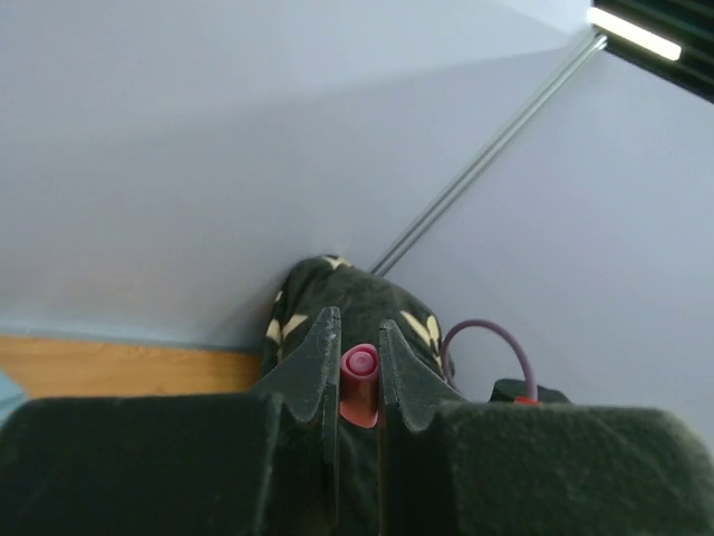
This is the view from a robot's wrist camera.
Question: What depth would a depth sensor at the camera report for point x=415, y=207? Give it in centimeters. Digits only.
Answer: 94.3

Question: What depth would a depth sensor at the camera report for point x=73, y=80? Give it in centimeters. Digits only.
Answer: 39.8

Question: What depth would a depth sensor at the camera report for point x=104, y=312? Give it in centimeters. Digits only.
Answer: 59.8

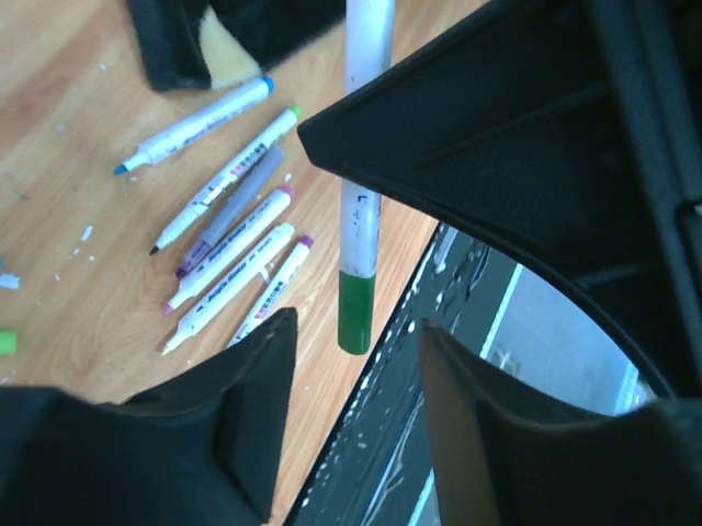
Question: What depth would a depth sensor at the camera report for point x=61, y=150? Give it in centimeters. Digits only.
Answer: 21.6

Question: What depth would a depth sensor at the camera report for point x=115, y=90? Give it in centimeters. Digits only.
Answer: 22.9

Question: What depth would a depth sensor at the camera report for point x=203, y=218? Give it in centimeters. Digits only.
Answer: 25.9

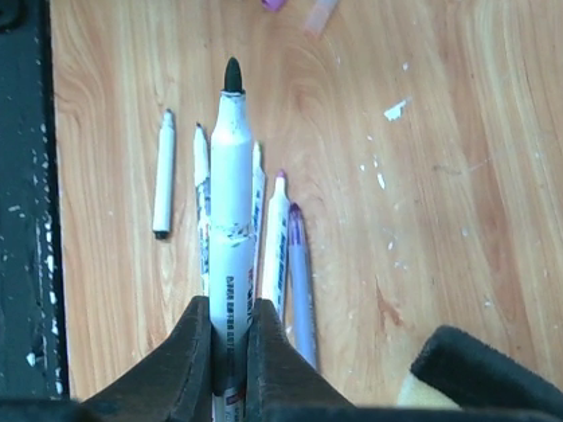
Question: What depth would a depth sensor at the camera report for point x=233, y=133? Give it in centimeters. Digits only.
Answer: 10.2

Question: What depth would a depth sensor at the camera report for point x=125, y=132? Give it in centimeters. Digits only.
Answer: 34.9

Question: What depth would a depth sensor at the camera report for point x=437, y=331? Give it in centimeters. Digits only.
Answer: 27.4

